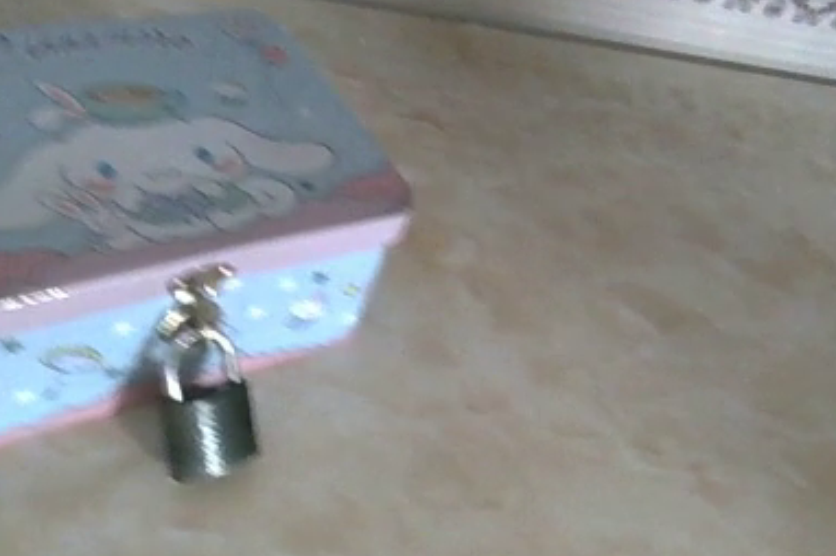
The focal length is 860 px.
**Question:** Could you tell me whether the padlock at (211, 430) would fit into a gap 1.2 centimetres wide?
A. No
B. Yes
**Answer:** A. No

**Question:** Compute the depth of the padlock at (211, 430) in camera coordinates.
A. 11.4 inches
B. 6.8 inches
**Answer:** A. 11.4 inches

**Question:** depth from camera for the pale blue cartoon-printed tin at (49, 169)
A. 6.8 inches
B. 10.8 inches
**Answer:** B. 10.8 inches

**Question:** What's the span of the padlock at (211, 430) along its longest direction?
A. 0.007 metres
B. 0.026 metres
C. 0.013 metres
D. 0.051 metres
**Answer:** D. 0.051 metres

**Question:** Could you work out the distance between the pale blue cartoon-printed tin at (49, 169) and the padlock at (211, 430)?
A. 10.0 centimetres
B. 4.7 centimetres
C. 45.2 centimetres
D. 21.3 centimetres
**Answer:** A. 10.0 centimetres

